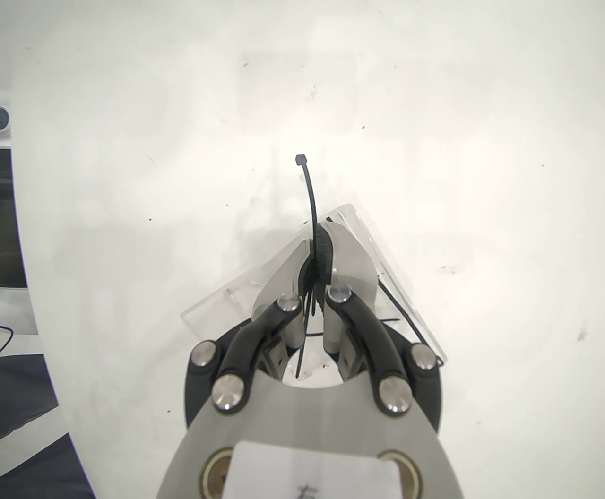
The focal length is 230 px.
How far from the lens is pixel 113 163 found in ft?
0.41

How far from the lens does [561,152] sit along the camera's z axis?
13.7 cm

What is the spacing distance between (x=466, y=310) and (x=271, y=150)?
0.16m

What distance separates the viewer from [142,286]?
0.14 meters

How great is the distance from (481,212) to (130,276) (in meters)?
0.23

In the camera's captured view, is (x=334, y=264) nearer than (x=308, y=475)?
No

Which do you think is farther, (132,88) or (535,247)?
(535,247)

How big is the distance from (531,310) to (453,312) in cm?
6.1

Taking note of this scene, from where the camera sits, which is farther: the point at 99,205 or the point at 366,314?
the point at 99,205

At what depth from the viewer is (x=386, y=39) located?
12.3 centimetres

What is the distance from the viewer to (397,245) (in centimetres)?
14.1

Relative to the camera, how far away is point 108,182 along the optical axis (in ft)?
0.42

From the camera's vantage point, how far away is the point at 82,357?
5.64 inches

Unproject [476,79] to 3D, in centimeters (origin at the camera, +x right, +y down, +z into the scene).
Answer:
(9.8, -9.4, 12.8)

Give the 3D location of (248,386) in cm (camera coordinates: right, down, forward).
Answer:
(-1.7, 4.0, 5.9)

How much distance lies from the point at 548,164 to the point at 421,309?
124 millimetres

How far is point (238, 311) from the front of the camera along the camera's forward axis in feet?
0.47

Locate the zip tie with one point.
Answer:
(310, 189)
